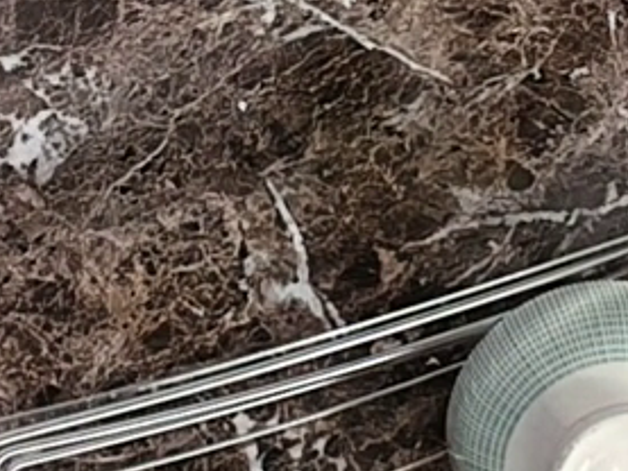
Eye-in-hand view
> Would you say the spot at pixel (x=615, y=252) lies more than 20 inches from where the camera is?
no
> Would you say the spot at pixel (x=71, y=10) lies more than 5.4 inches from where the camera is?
yes
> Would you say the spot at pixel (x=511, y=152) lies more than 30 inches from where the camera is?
no
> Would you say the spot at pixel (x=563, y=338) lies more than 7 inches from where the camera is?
yes
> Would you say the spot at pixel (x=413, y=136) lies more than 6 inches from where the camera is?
yes
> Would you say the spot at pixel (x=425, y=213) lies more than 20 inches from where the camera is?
no
